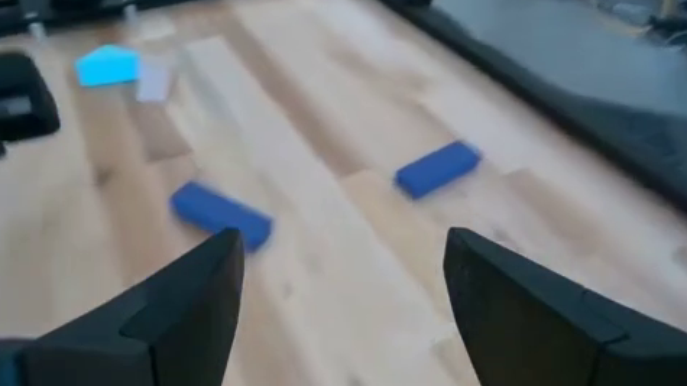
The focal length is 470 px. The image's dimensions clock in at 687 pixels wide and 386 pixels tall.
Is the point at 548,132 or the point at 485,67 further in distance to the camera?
the point at 485,67

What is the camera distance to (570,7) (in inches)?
113.69

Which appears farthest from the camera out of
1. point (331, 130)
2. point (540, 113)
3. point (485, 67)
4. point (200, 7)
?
point (200, 7)

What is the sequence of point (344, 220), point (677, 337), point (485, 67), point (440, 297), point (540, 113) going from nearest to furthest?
point (677, 337) → point (440, 297) → point (344, 220) → point (540, 113) → point (485, 67)

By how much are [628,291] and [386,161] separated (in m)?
0.195

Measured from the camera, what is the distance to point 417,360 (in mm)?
289

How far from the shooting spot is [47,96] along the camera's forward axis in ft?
0.815

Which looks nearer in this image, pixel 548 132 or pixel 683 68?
pixel 548 132

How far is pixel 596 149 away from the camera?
0.439 meters

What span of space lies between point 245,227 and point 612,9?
327.0cm

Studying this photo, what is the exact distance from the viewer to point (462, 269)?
0.329 ft

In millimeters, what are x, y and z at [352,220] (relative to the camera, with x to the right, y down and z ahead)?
(6, 20, 359)

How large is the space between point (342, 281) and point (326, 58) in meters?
0.289

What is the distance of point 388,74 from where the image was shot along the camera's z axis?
50.7cm

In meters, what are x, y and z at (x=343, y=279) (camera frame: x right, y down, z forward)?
(-0.001, 0.058, 0.323)

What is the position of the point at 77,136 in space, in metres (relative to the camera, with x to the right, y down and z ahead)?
(-0.235, -0.050, 0.395)

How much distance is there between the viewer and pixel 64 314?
284 millimetres

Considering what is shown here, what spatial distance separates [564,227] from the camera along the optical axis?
37.5cm

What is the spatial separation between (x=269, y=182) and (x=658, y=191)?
0.317 m

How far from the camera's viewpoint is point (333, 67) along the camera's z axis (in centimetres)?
50.7

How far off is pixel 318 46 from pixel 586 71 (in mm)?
2226

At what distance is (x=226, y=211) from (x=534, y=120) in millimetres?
312
